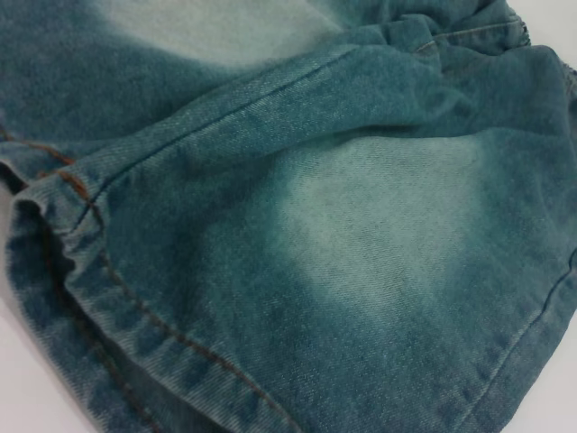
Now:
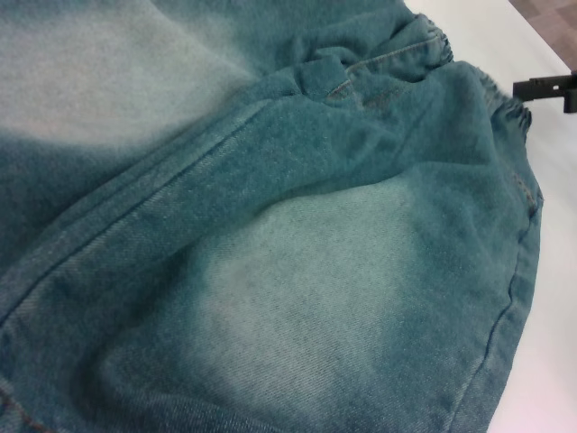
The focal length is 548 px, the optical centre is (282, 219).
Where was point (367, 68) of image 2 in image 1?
[447, 40]
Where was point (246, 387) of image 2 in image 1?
[321, 282]
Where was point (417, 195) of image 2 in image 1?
[489, 156]
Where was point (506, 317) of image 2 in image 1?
[565, 282]
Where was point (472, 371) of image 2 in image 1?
[529, 321]
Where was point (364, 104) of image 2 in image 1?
[443, 71]
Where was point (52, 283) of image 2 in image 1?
[176, 151]
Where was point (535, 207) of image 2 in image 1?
out of view
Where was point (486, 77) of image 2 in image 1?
[564, 63]
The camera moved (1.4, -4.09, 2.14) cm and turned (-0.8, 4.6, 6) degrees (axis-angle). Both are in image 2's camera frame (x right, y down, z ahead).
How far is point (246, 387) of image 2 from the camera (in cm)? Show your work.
In image 1: (321, 282)
Lens distortion: small
With the camera's turn undone = (321, 282) rotated by (0.8, -4.6, -6) degrees = (283, 272)
Parallax in y = 272 − 387 = -115 px
Pixels from centre = 272 − 219 = 53 px
Depth = (focal length × move down − pixels from centre × move ahead) ÷ parallax = (548 × (-4.09) − 53 × 2.14) ÷ (-115) = (-2241.32 − 113.42) ÷ (-115) = -2354.74 ÷ (-115) = 20.5 cm
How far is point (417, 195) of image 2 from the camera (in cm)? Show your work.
In image 1: (489, 156)
Lens distortion: small
With the camera's turn undone = (489, 156) rotated by (0.8, -4.6, -6) degrees = (433, 131)
Parallax in y = 131 − 195 = -64 px
Pixels from centre = 131 − 219 = -88 px
Depth = (focal length × move down − pixels from centre × move ahead) ÷ parallax = (548 × (-4.09) − (-88) × 2.14) ÷ (-64) = (-2241.32 − (-188.32)) ÷ (-64) = -2053 ÷ (-64) = 32.1 cm
